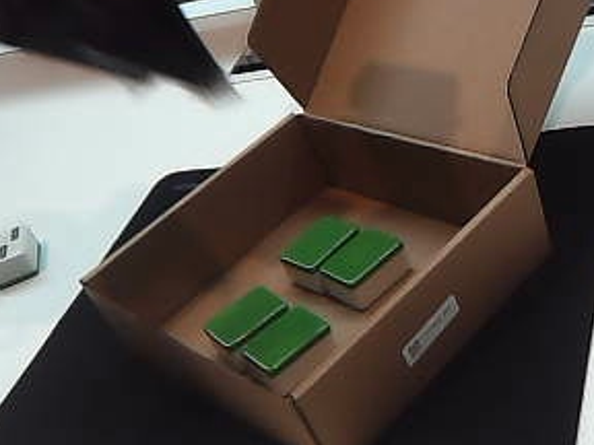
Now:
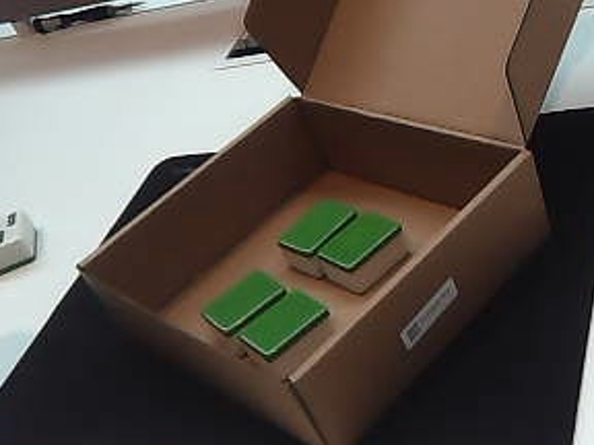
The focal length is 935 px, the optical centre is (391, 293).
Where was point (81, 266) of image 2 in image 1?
[84, 281]
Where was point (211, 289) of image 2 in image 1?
[213, 304]
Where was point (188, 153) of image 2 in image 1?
[191, 169]
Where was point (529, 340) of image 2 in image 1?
[529, 357]
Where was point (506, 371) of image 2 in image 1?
[507, 388]
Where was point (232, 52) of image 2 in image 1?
[234, 68]
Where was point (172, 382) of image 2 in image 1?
[173, 397]
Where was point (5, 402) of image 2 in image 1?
[6, 417]
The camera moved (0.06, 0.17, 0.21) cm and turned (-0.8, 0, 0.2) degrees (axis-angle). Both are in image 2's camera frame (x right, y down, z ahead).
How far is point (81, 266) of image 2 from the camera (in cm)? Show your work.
Same point in image 1: (84, 281)
Lens distortion: small
Corrected for the turn = (84, 281) rotated by (0.8, 0, -0.2) degrees = (84, 269)
Shift in x = 84 - 81 = 3 px, too small to triangulate
Depth by eye ≈ 55.2 cm
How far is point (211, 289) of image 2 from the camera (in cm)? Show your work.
Same point in image 1: (213, 304)
Lens distortion: small
Corrected for the turn = (213, 304) rotated by (0.8, 0, -0.2) degrees = (213, 292)
Shift in y = 292 - 289 = 3 px, too small to triangulate
Depth by eye ≈ 59.9 cm
